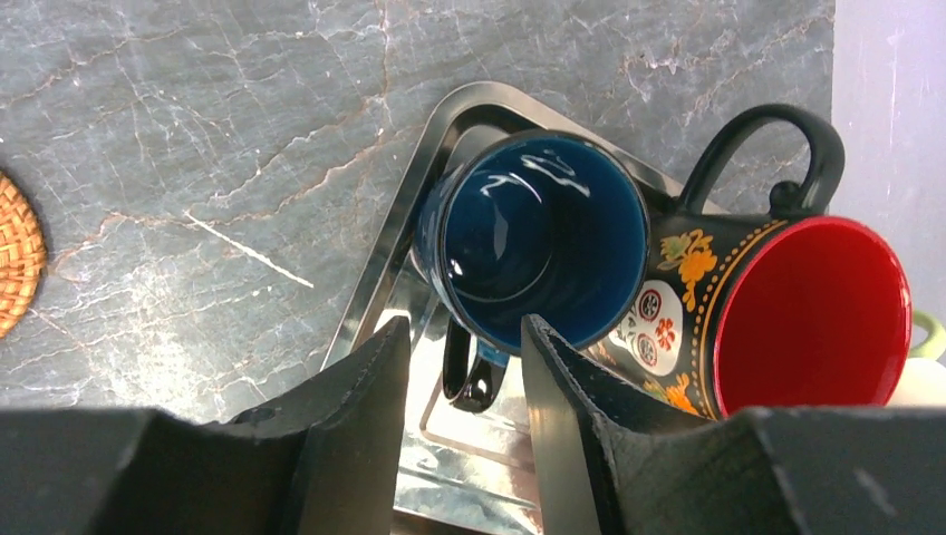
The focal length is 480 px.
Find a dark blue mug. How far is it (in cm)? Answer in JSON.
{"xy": [533, 225], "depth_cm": 26.5}
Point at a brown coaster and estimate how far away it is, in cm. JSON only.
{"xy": [25, 225], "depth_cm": 20.8}
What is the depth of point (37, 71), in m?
0.207
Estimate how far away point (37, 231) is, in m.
0.210
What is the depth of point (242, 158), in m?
0.232
